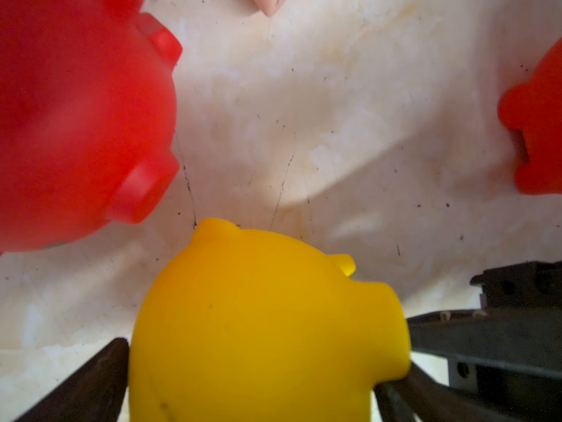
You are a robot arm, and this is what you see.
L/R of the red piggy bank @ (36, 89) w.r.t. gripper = left
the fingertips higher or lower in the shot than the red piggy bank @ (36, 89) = lower
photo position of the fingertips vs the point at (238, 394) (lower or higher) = higher
